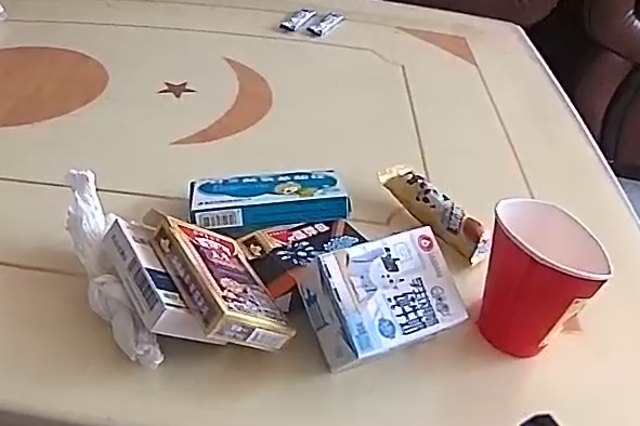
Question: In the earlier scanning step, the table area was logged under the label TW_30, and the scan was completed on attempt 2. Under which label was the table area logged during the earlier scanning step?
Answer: The table area was logged under the label TW_30.

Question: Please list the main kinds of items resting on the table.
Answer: Small boxes, cup, wrappers, crumpled white item

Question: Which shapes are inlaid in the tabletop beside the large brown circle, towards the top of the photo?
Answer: A star and a crescent

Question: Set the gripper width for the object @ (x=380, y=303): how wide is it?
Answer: 65mm

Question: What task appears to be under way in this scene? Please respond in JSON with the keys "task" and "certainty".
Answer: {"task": "possibly picking up or tidying items on a table", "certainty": "low"}

